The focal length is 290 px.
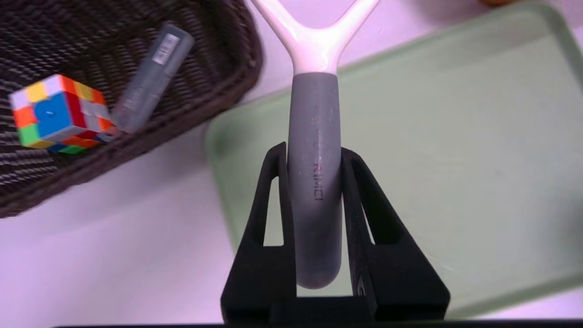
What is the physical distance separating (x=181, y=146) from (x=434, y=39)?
0.298 m

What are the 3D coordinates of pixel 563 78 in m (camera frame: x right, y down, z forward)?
(0.266, -0.086, 0.284)

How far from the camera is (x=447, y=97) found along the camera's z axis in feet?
0.978

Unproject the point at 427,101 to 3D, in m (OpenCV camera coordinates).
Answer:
(0.140, -0.066, 0.301)

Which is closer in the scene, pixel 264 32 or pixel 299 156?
pixel 299 156

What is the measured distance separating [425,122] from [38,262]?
1.532ft

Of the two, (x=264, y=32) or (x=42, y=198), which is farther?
(x=264, y=32)

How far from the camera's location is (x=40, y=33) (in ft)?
1.006

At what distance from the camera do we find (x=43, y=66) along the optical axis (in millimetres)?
338

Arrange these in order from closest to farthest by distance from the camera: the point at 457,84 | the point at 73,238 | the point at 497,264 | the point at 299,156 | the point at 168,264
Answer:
the point at 299,156, the point at 497,264, the point at 457,84, the point at 168,264, the point at 73,238

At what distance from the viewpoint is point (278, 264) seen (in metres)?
0.065

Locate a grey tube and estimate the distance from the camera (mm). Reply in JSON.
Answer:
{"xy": [152, 77], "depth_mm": 312}

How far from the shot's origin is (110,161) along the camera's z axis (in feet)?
0.800

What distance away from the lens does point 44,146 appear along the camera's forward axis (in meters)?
0.290

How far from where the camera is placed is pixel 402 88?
12.05 inches

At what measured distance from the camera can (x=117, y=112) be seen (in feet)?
1.026

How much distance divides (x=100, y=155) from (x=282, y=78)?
0.195 m

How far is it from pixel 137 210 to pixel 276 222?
163 mm
